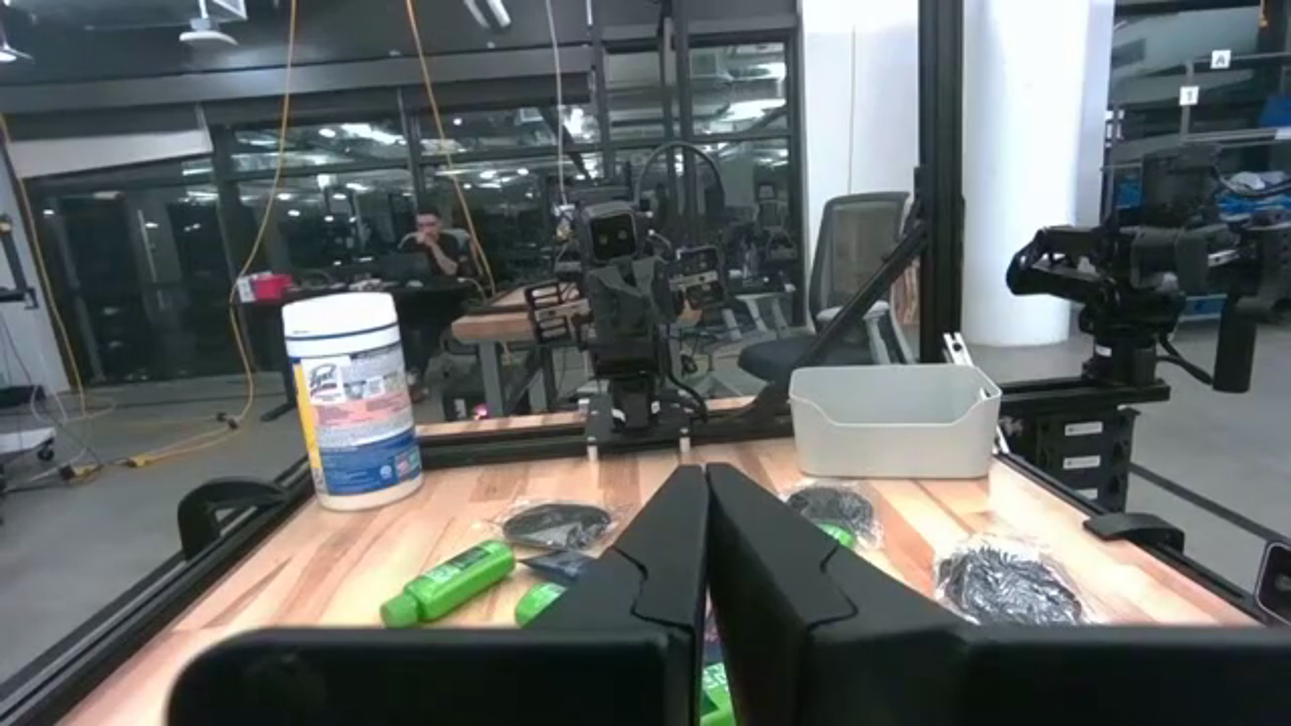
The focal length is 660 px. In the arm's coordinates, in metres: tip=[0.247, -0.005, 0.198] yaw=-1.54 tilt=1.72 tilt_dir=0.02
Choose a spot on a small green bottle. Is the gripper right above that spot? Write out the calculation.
Small green bottle: at (432, 595)
Going straight down, the gripper lands: below the image
Error right in the image: about -0.178 m
Error up in the image: about 0.312 m
Image right, in the arm's axes = (cos(yaw), sin(yaw)) = (cos(-1.54), sin(-1.54)) = (0.031, -1.000)
Image up, in the arm's axes = (-sin(yaw), cos(yaw)) = (1.000, 0.031)
Move = error right * image right + error up * image up = -0.178 * (0.031, -1.000) + 0.312 * (1.000, 0.031) = (0.306, 0.188) m
New position = tip + move = (0.247, -0.005) + (0.306, 0.188) = (0.553, 0.183) m
Length of the move = sqrt(0.306^2 + 0.188^2) = 0.359 m
Lined up (within 0.02 m)? 0.359 >= 0.02, so no
